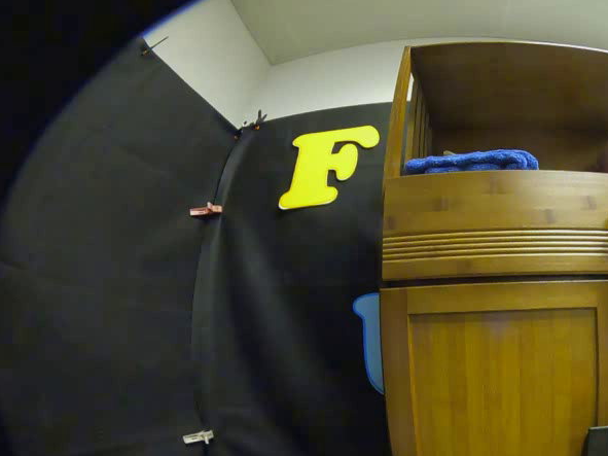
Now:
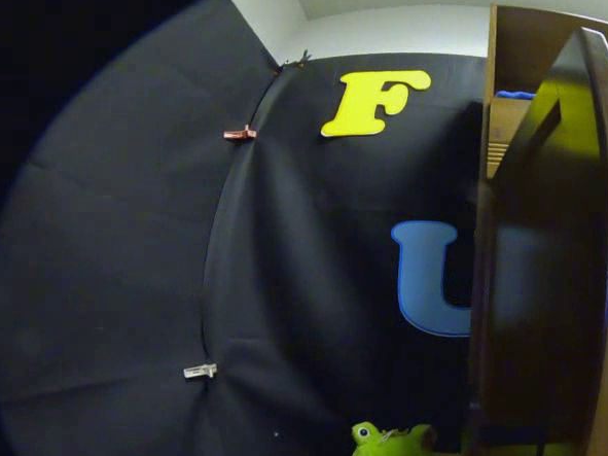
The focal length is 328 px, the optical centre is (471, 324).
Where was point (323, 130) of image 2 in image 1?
[281, 202]
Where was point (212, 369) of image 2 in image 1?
[208, 435]
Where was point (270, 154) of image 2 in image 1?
[236, 230]
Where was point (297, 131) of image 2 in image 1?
[259, 203]
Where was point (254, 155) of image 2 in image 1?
[222, 231]
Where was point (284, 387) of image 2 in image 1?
[274, 450]
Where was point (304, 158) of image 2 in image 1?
[266, 232]
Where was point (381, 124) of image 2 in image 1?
[333, 191]
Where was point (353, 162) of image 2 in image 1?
[310, 235]
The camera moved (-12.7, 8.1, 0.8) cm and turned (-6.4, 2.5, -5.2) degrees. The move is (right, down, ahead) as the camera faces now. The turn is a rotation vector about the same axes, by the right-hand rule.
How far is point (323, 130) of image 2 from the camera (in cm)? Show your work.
In image 1: (281, 202)
Lens distortion: too large to triangulate
Estimated depth ≈ 68.7 cm
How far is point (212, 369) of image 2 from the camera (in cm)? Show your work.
In image 1: (208, 435)
Lens distortion: too large to triangulate
Estimated depth ≈ 63.3 cm
